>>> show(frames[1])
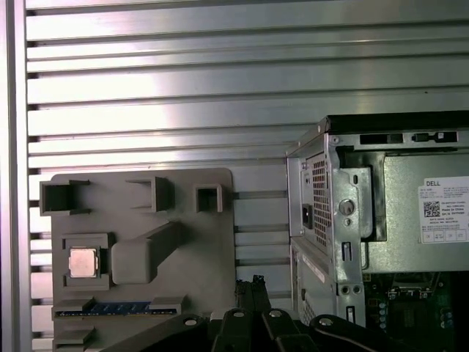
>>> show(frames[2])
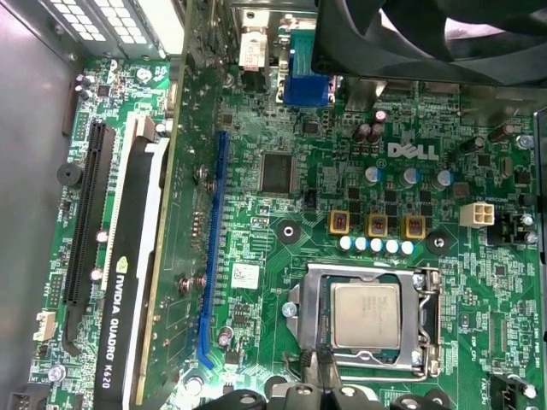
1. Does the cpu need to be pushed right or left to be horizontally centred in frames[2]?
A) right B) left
B)
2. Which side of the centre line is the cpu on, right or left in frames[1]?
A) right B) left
B)
